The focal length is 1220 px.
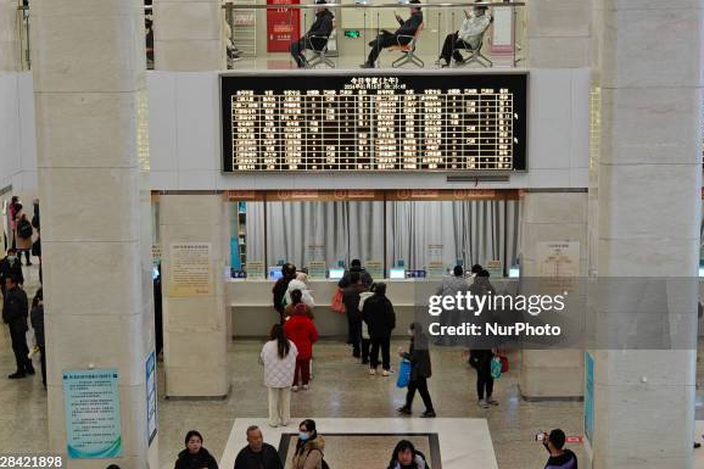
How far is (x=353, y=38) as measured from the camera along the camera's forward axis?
14172mm

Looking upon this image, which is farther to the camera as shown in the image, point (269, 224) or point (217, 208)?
point (269, 224)

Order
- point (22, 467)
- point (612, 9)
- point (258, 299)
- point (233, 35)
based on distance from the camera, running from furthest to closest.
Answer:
point (258, 299), point (233, 35), point (22, 467), point (612, 9)

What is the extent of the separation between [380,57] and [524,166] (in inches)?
77.6

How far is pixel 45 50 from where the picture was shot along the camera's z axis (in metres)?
8.79

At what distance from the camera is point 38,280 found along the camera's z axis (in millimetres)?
21013

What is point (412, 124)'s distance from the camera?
42.2ft

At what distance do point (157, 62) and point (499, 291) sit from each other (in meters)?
6.19

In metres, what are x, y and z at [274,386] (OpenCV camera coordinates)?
(-0.80, 1.58, 12.64)

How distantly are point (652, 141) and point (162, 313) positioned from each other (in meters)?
7.24

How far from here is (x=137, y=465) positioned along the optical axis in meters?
9.49

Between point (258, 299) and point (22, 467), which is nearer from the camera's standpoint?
point (22, 467)

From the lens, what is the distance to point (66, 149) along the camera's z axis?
29.3 feet

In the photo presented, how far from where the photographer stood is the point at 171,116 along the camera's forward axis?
1303 centimetres

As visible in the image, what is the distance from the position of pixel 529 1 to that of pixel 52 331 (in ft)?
21.0

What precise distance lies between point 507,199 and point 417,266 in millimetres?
4345

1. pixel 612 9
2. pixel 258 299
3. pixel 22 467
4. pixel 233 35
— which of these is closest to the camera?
pixel 612 9

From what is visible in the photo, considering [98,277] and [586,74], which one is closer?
[98,277]

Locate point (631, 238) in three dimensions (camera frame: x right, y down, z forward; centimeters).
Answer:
(210, 3, 918)

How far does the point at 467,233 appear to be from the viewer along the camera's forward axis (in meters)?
17.9

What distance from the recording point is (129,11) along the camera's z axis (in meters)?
8.78

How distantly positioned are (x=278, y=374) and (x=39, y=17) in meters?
5.06

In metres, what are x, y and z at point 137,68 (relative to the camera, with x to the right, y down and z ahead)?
(-1.60, -1.23, 9.04)
